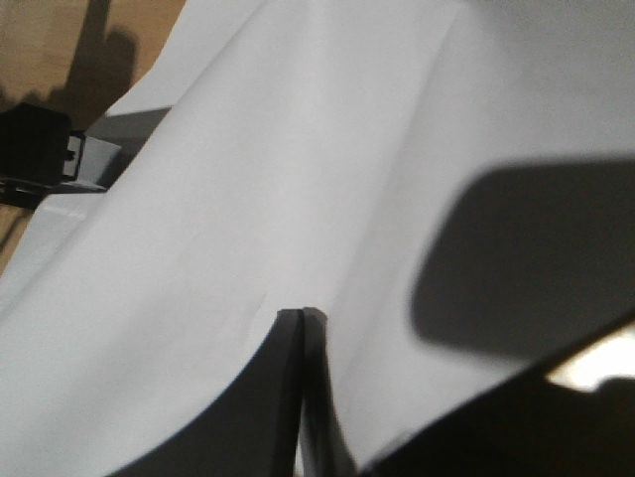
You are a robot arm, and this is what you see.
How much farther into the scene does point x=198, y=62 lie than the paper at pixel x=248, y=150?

3.4 centimetres.

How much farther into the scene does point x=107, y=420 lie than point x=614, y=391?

6.9 centimetres.

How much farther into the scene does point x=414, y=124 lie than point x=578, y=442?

3.4 centimetres.

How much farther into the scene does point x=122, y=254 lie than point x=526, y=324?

6.3 centimetres.

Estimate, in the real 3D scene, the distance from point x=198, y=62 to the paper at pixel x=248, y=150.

5.9 centimetres.

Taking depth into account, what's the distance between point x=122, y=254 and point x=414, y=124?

11.1 centimetres.

